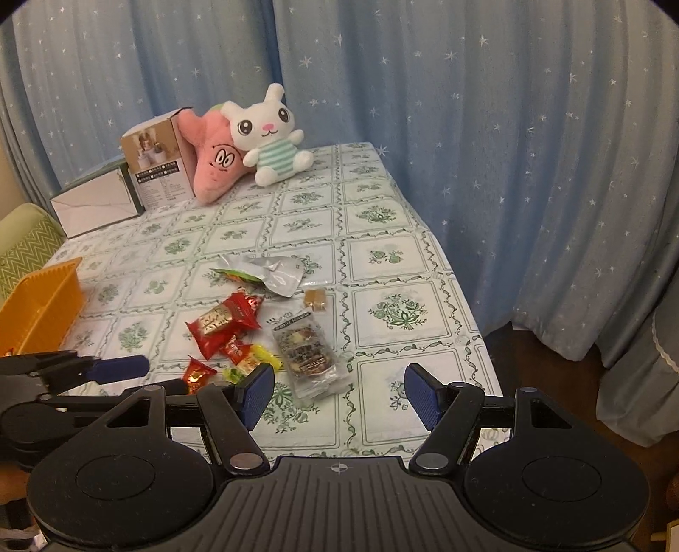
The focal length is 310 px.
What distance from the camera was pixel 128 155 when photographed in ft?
1.670

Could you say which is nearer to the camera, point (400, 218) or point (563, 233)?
point (400, 218)

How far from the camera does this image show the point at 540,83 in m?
0.512

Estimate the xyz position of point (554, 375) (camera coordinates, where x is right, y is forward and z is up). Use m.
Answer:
(0.811, 0.964, -0.306)

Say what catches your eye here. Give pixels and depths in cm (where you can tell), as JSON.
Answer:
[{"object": "white box", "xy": [93, 206], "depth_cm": 55.0}, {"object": "clear nut pack", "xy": [307, 353]}, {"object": "orange basket", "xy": [40, 306]}]

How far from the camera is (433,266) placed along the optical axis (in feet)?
1.112

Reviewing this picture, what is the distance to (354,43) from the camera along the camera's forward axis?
1.791ft

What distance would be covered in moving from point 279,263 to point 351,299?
0.306 ft

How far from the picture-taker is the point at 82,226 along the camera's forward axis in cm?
57.5

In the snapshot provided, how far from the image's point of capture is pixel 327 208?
1.503ft

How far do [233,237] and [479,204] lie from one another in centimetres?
63.9

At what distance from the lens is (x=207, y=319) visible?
11.17 inches

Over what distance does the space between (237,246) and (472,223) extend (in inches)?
25.77

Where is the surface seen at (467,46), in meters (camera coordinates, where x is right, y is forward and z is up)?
(0.287, 0.505, 0.555)

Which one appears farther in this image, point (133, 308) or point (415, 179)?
point (415, 179)

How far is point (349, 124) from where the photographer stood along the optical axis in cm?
67.1

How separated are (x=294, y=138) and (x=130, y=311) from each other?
40.6 cm

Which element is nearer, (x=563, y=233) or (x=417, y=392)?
(x=417, y=392)
